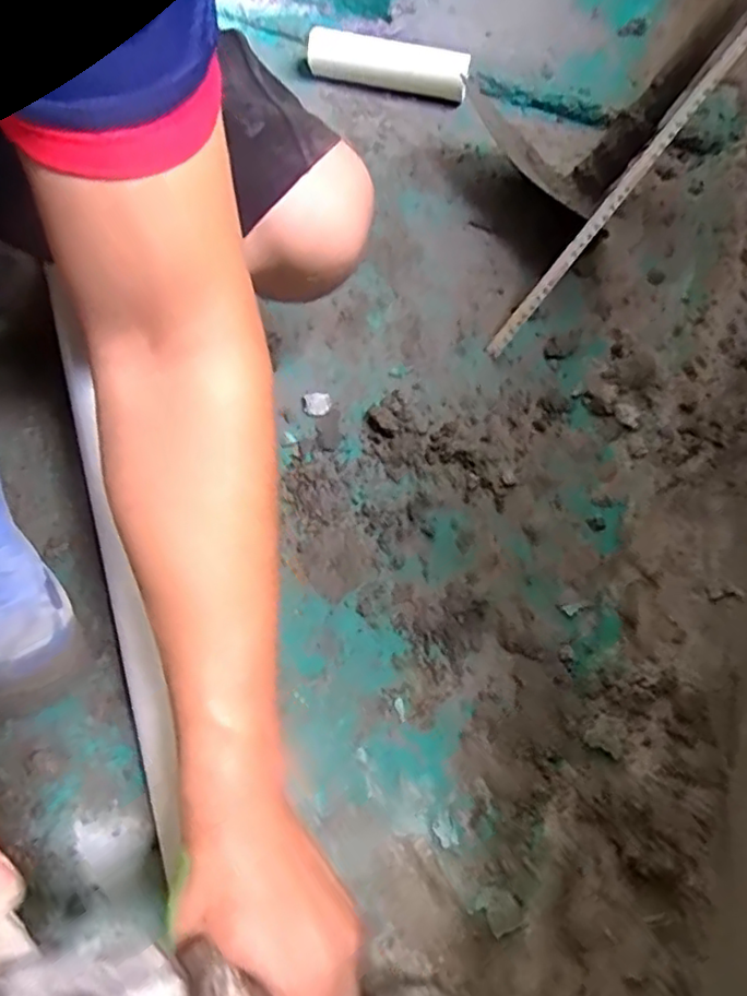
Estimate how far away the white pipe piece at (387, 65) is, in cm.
82.1
